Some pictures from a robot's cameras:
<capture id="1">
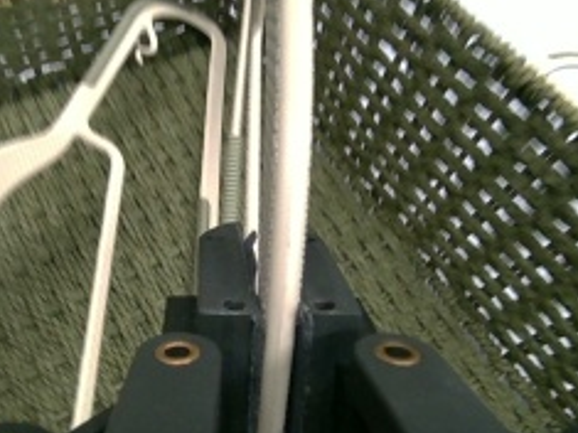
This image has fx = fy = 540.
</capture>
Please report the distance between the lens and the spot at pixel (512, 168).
0.223 m
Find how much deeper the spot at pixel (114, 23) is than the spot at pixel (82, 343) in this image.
0.072 m
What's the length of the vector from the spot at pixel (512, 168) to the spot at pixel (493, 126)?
0.018 m
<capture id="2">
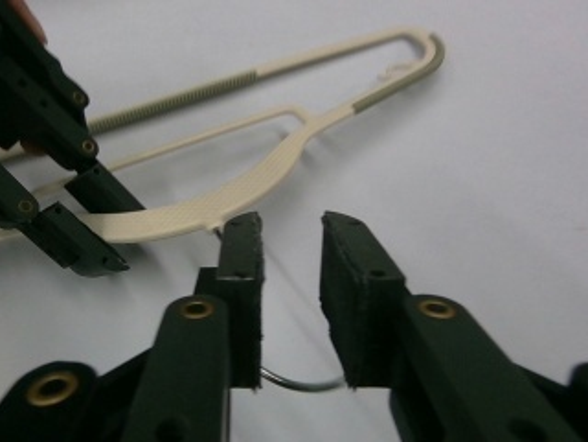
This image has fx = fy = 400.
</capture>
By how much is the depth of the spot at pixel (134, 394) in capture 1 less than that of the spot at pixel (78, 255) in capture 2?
0.092 m
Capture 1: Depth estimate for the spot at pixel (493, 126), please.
0.223 m
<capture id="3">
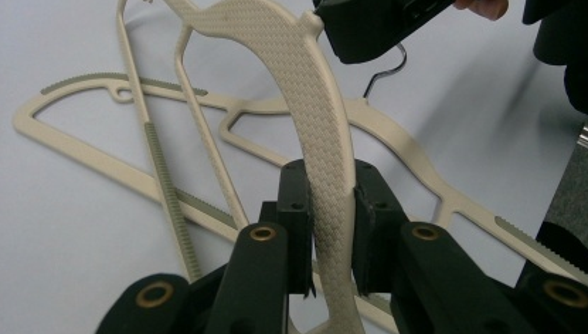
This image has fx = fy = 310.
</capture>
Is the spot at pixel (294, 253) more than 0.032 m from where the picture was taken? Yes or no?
yes
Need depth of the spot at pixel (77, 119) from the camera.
0.214 m
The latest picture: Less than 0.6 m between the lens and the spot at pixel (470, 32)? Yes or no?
yes
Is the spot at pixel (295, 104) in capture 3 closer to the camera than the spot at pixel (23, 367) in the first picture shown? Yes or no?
yes
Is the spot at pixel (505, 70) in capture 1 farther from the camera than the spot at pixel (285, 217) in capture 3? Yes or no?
yes
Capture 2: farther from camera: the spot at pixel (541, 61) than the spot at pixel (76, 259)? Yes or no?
yes
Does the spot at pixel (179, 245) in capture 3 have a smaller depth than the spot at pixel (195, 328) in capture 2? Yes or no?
no
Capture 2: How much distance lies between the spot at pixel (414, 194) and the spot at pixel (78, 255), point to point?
0.167 m
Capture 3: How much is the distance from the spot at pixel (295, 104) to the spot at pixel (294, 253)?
0.043 m
